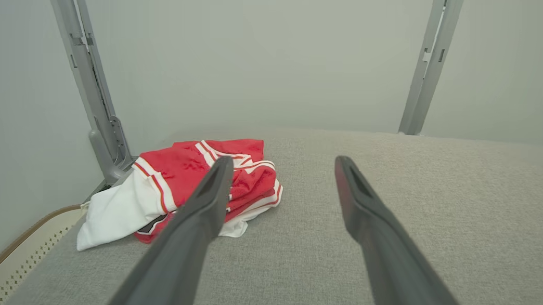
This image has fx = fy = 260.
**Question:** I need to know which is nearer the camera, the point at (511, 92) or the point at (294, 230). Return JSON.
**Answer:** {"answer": "point at (294, 230)"}

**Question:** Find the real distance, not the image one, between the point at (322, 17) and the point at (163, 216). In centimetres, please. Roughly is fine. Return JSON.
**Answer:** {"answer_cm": 65}

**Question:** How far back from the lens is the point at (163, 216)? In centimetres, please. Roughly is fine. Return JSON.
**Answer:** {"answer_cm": 27}

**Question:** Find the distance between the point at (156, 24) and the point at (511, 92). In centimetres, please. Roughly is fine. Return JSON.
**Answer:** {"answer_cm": 106}

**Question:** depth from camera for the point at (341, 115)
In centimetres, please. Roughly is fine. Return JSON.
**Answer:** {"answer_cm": 81}

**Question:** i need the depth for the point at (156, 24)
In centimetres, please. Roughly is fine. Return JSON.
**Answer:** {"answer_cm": 73}

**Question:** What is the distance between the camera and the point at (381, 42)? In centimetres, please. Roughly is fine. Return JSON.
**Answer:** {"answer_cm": 70}

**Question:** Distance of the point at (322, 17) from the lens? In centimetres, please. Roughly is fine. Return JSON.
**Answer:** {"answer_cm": 68}

